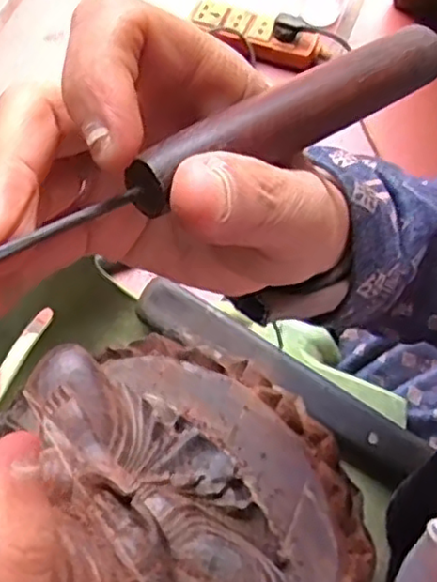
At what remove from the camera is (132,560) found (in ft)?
1.00

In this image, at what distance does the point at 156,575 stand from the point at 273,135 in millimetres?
214

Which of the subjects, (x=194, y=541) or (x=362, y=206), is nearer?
(x=362, y=206)

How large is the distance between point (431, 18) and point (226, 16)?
11.01 inches

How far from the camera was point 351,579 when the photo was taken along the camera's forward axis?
360 mm

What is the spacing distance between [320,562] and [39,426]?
159mm

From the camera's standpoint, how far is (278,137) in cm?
16.5

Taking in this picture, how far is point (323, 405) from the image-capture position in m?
0.48

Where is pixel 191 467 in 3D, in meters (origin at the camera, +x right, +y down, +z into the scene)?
(-0.016, 0.094, 0.373)

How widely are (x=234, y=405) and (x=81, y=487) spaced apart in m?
0.11

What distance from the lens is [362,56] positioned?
0.19m

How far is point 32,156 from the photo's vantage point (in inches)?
5.53

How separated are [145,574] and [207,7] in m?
0.77

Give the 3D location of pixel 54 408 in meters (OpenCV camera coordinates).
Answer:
(-0.087, 0.061, 0.351)

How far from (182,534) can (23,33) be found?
2.753ft

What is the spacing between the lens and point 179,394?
40.0 centimetres

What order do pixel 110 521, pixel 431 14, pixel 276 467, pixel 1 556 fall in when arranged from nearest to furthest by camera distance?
1. pixel 1 556
2. pixel 110 521
3. pixel 276 467
4. pixel 431 14

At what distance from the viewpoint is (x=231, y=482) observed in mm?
367

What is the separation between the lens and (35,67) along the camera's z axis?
0.93 metres

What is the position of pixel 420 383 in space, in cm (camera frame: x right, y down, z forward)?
(15.3, 6.8, 52.6)

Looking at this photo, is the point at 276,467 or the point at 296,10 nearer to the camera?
the point at 276,467

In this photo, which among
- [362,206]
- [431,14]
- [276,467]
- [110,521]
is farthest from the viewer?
[431,14]

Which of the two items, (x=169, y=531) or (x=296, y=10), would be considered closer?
(x=169, y=531)
